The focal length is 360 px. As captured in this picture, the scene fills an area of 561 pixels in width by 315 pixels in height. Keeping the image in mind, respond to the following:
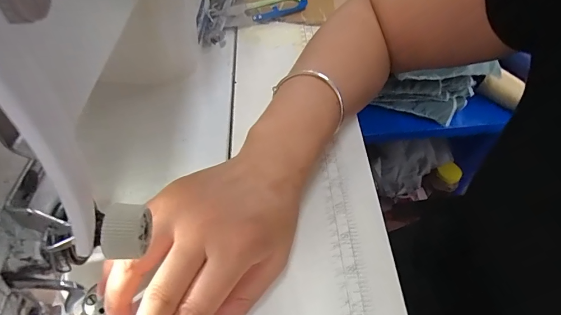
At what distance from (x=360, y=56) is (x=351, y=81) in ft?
0.073

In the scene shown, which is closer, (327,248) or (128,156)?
(327,248)

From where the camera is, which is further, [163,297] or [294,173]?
[294,173]

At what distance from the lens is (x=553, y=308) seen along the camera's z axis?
0.342m

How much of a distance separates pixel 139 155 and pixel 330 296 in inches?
7.55

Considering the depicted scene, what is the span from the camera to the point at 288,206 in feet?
0.775

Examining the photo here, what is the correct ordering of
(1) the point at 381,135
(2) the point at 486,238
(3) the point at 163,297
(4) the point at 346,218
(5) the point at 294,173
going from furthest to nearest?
(1) the point at 381,135 → (2) the point at 486,238 → (4) the point at 346,218 → (5) the point at 294,173 → (3) the point at 163,297

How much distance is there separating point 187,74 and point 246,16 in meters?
0.118

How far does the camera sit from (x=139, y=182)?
0.960ft

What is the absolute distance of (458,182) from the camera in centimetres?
100.6

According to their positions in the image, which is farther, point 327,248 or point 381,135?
point 381,135

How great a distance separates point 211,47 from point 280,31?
90 mm

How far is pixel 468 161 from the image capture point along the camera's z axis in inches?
37.64

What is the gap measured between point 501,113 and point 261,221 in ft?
2.166

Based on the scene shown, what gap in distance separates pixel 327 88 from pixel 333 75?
23mm

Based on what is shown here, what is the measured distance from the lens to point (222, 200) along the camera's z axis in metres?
0.215

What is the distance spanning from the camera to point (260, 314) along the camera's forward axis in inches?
9.21

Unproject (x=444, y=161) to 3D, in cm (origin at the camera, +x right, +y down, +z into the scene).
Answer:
(46.5, 1.1, 101.1)

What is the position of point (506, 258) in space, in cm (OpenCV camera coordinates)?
(24.1, 10.8, 37.8)

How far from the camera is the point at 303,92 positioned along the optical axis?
0.957 ft

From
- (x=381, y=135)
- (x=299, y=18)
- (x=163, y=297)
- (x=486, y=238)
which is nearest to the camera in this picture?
(x=163, y=297)

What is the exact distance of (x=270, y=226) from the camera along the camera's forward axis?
0.218 m

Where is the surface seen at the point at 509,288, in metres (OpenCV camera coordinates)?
(0.237, 0.137, 0.367)
